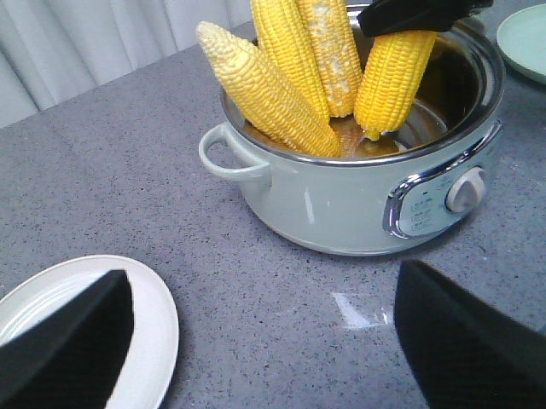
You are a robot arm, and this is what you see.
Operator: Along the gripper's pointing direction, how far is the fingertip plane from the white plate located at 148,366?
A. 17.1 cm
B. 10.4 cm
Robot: A. 17.1 cm
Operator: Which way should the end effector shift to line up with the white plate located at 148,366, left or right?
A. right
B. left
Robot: B. left
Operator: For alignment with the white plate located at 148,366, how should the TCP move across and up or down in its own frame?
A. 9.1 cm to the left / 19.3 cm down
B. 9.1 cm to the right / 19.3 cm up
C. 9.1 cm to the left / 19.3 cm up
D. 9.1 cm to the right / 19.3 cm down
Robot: A. 9.1 cm to the left / 19.3 cm down
